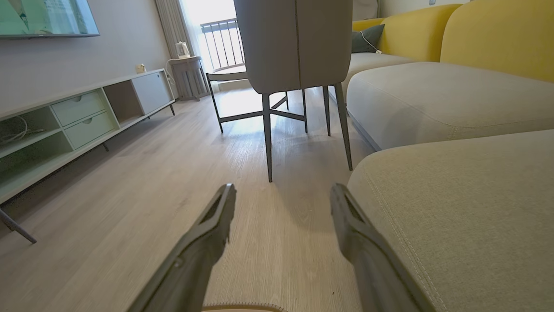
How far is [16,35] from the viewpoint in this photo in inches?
59.82

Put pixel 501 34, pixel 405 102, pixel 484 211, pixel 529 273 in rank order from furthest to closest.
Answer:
pixel 501 34, pixel 405 102, pixel 484 211, pixel 529 273

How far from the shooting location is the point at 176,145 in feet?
6.156

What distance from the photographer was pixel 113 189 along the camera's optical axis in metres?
1.376

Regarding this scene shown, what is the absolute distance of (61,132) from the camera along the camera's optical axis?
146.0cm

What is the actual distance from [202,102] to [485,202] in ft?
11.004

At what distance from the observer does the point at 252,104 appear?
2634 mm

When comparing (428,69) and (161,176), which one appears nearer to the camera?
(428,69)

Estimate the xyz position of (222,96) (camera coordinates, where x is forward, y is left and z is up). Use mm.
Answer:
(3399, 780, 853)

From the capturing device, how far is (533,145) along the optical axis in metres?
0.392

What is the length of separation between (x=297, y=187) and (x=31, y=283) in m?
1.044

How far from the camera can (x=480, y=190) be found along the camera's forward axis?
0.322m

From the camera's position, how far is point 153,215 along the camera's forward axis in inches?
42.15

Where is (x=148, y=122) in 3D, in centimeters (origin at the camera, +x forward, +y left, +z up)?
(276.2, 148.9, 39.5)

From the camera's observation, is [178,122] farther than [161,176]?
Yes

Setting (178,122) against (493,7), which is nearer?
(493,7)

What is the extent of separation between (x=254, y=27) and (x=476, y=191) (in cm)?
79.7

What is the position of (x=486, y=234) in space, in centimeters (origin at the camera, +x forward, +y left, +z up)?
(26.3, -23.9, -9.0)

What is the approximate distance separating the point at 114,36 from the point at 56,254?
2471 millimetres

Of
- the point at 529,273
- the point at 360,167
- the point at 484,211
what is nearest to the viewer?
the point at 529,273

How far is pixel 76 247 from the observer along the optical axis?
0.959m

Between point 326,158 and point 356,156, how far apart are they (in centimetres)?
15.2

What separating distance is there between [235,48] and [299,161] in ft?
10.467
